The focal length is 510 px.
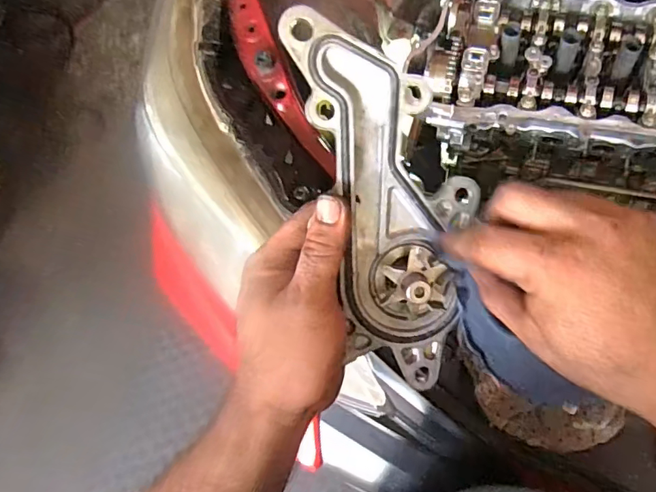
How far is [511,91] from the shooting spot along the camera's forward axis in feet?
2.215

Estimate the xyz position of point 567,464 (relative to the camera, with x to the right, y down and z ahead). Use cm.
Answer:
(23.6, 21.5, 48.1)

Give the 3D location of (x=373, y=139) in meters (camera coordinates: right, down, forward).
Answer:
(0.027, -0.061, 0.287)

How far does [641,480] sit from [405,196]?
0.390 meters

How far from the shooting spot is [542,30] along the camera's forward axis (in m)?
0.689

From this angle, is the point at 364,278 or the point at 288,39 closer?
the point at 288,39

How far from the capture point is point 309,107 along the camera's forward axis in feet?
0.902

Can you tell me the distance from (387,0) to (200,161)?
1.671ft

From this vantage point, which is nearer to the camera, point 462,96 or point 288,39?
point 288,39

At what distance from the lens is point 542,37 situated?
2.257ft

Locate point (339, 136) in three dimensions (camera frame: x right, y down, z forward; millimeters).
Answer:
(7, -60, 279)

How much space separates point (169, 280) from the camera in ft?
2.724

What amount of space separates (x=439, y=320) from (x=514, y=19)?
589 millimetres

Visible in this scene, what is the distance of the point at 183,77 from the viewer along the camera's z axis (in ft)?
2.240

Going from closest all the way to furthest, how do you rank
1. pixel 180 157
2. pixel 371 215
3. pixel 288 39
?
pixel 288 39, pixel 371 215, pixel 180 157

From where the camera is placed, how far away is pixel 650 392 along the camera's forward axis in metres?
0.197

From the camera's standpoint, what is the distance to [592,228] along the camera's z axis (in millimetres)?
204

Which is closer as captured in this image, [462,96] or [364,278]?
[364,278]

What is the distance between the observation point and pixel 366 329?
304 mm

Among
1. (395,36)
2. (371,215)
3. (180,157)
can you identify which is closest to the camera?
(371,215)

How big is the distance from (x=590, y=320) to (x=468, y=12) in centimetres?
62.4

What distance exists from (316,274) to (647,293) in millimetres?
157

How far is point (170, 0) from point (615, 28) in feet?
2.016
